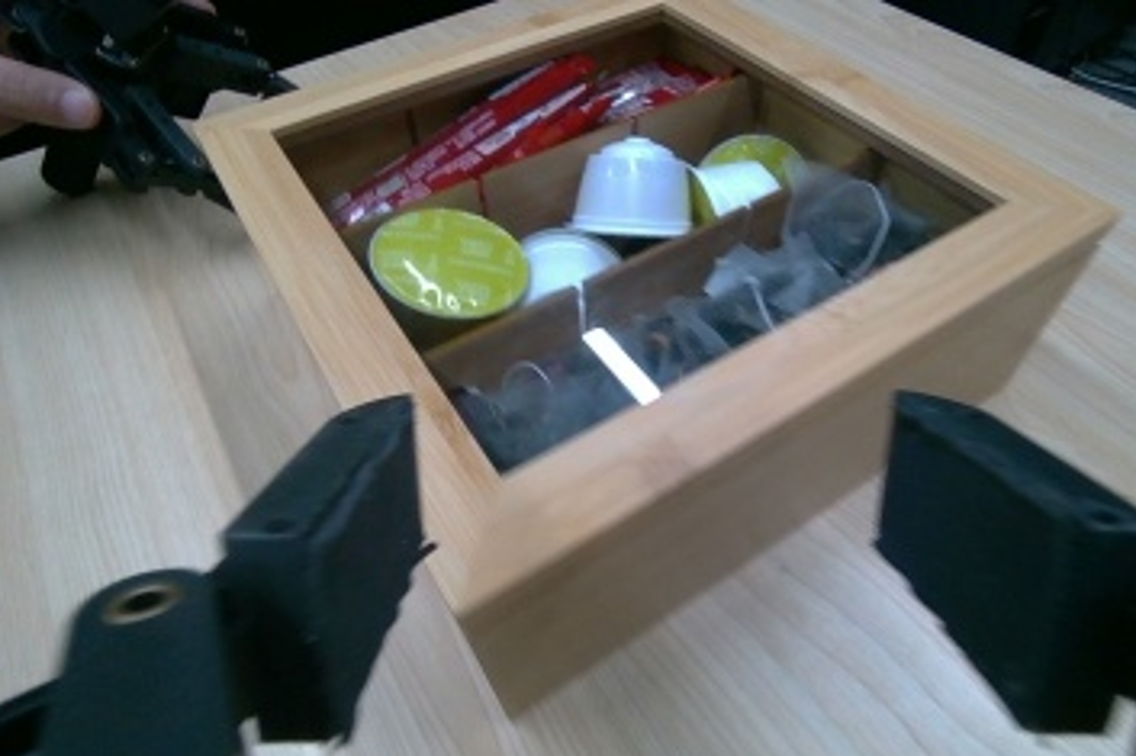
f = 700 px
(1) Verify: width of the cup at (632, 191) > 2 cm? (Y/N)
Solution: Y
